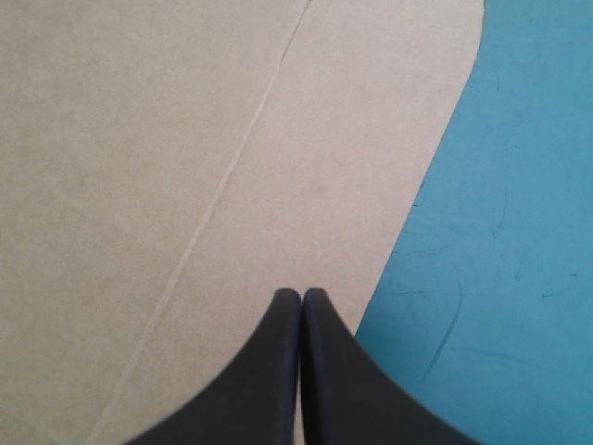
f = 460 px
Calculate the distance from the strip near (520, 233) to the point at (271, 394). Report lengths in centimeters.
20.8
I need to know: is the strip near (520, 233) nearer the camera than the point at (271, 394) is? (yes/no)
No
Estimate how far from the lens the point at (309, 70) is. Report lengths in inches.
10.4
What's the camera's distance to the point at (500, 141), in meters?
0.250
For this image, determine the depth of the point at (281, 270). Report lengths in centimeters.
24.4
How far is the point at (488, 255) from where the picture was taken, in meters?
0.240
